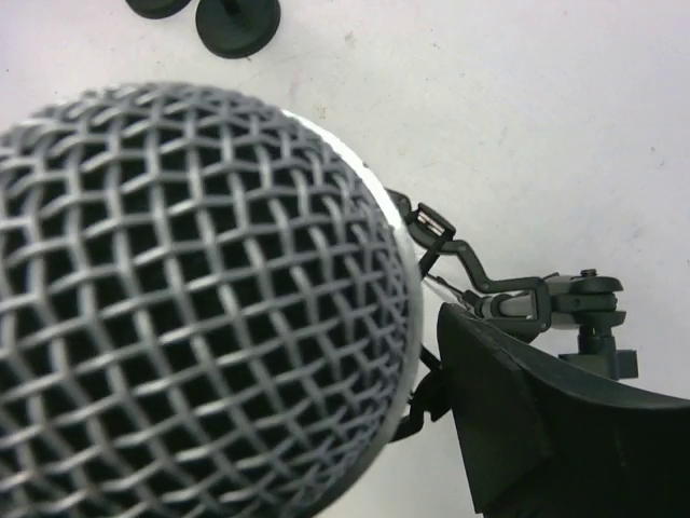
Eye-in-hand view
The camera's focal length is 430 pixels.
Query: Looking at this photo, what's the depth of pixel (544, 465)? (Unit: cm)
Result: 7.4
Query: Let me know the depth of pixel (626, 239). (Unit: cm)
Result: 42.4
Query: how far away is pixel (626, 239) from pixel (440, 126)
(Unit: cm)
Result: 22.4
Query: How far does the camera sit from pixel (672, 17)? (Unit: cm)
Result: 44.9
